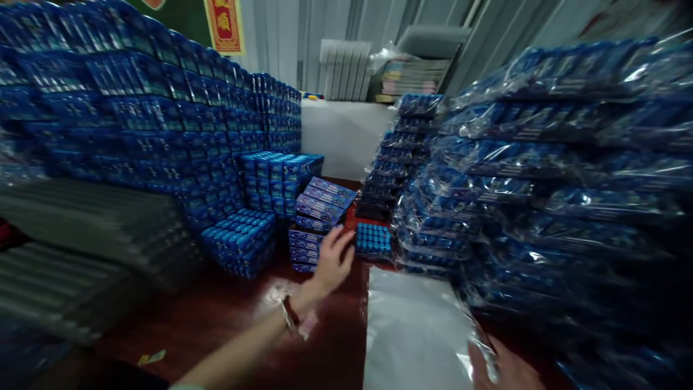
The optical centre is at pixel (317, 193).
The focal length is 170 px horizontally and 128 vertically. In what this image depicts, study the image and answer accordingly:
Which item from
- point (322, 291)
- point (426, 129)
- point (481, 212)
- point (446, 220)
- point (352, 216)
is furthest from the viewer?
point (352, 216)

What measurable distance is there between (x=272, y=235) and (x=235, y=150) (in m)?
0.357

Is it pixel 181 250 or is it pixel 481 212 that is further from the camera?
pixel 181 250

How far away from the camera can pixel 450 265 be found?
46.9 centimetres

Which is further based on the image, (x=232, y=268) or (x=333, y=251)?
(x=232, y=268)

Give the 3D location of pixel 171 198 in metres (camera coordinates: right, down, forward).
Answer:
(-0.326, 0.014, 0.380)

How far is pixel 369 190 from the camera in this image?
78.8 cm

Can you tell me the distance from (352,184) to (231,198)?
0.602m

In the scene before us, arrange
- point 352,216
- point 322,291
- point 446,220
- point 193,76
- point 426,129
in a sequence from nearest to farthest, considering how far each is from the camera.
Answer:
point 322,291, point 193,76, point 446,220, point 426,129, point 352,216

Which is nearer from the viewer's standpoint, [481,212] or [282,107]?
[481,212]

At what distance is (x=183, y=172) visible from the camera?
35.4 centimetres

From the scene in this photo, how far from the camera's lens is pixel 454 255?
0.433 metres

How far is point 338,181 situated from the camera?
0.930m

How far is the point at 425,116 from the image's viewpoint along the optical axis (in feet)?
1.888

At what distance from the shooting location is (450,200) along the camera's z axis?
1.245 ft

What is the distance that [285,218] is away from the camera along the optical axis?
539 mm

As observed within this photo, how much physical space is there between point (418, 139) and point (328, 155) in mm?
400

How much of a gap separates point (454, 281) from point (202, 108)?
85.9cm

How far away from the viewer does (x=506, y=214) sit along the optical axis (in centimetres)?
35.6

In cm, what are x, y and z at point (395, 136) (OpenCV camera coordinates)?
(29.4, -28.9, 64.7)

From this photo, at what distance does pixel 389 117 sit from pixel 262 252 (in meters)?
0.861

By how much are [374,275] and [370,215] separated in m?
0.397

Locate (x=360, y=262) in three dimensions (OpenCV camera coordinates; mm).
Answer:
(145, 310, 579)
